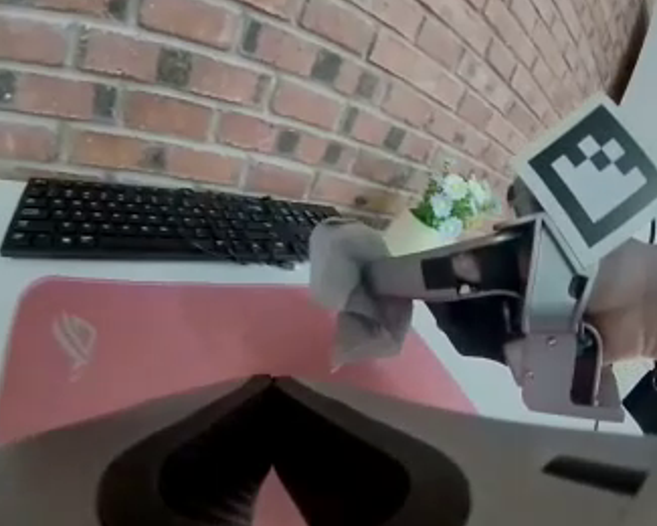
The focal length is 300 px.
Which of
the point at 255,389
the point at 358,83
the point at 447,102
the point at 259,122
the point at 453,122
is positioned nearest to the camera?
the point at 255,389

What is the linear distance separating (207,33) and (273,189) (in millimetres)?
241

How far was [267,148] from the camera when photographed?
1.319 feet

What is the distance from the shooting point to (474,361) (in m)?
0.381

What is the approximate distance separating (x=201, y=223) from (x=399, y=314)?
225mm

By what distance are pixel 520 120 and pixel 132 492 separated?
35.47 inches

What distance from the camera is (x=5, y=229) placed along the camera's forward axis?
188 mm

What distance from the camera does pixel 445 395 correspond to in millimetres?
306

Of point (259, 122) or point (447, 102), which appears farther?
point (447, 102)

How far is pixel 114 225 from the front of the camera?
24.7 centimetres

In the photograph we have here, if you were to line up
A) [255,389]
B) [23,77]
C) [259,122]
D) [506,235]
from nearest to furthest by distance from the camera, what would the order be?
1. [255,389]
2. [506,235]
3. [23,77]
4. [259,122]

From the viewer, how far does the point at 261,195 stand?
0.450 meters

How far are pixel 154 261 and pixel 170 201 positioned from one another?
88mm

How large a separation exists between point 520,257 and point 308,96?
13.52 inches

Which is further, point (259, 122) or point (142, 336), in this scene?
point (259, 122)

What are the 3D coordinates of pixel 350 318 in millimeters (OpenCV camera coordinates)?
(17, 43, 235)

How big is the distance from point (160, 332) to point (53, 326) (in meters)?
0.081

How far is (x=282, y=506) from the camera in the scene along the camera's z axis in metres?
0.160

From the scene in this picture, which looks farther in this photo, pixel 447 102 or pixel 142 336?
pixel 447 102

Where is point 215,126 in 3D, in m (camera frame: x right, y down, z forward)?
(-0.140, -0.174, 0.343)

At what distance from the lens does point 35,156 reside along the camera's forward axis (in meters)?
0.241

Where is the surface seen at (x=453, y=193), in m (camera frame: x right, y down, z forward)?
(0.180, -0.096, 0.422)

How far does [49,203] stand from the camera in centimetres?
21.8
